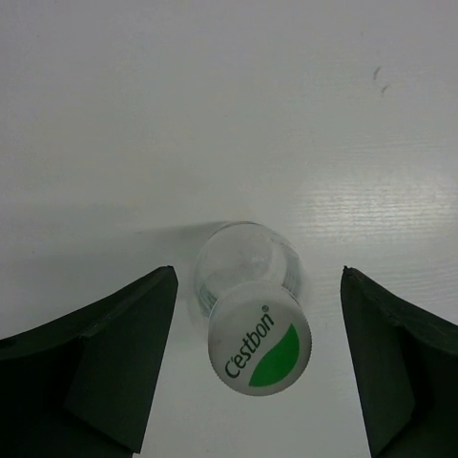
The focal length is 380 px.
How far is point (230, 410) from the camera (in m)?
0.339
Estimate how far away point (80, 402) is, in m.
0.078
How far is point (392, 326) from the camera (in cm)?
8.6
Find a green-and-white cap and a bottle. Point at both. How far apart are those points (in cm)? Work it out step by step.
Green-and-white cap: at (260, 343), depth ≈ 10.9 cm
Bottle: at (250, 285), depth ≈ 11.7 cm
Offset in the image plane ≈ 1.6 cm
Depth offset = 11.7 − 10.9 = 0.8 cm
Distance = √(offset in the image plane² + depth offset²) = √(1.6² + 0.8²) = 1.8 cm
